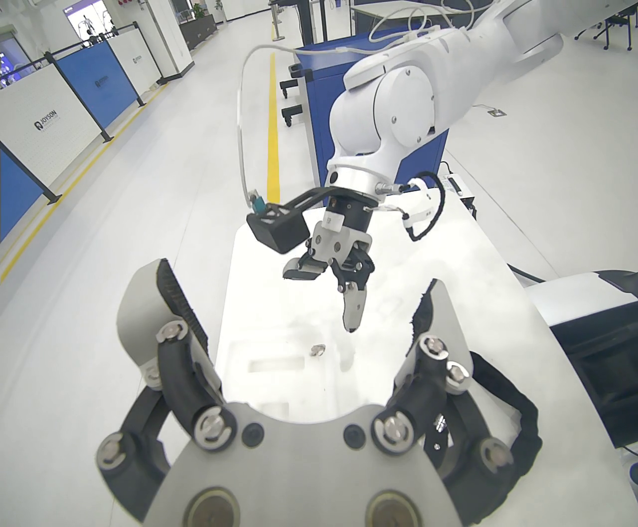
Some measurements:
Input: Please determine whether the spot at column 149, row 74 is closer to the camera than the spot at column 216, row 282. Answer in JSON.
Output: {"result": false}
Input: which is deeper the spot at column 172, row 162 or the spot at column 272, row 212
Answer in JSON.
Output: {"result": "spot at column 172, row 162"}
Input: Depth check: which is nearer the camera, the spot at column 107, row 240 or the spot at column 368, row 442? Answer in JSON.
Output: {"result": "spot at column 368, row 442"}
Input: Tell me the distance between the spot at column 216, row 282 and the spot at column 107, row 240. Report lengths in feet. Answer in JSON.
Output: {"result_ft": 3.8}
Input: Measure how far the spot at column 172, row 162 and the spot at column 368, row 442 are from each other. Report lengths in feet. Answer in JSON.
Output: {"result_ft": 9.5}
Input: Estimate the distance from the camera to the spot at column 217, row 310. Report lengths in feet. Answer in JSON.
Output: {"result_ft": 4.1}
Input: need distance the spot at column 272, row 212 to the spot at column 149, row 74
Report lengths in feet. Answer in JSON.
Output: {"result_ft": 19.9}
